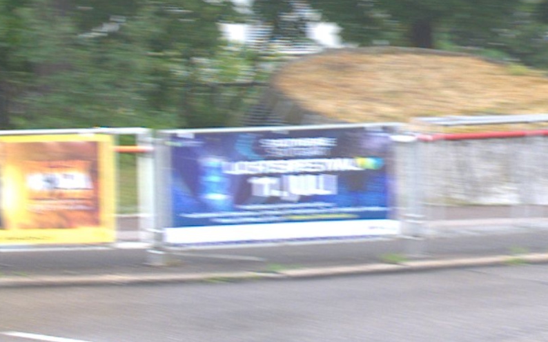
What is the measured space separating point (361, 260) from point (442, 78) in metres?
7.19

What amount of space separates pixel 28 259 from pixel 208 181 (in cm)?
153

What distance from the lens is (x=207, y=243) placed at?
1844 centimetres

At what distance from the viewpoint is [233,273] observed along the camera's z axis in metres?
18.0

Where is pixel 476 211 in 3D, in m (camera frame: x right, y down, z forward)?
(1.88, 0.37, 21.90)

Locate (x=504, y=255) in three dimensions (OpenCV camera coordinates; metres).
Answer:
(1.82, 0.66, 18.57)

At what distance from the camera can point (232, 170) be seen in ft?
60.6

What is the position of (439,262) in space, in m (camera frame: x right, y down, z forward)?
(1.28, 0.70, 18.35)

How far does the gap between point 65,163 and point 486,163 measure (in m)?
6.13

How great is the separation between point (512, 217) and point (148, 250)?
13.6 ft

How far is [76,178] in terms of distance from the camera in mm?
18379

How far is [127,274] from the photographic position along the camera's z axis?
17.9 metres

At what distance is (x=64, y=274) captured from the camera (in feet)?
58.7

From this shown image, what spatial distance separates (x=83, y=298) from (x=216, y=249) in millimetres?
2752

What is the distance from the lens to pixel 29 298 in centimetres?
1610

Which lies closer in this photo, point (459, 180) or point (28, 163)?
point (28, 163)

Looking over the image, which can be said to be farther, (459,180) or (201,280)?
(459,180)

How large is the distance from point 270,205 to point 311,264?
2.14 ft

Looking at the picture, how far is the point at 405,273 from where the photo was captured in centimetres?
1778

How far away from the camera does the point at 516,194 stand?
23208 mm
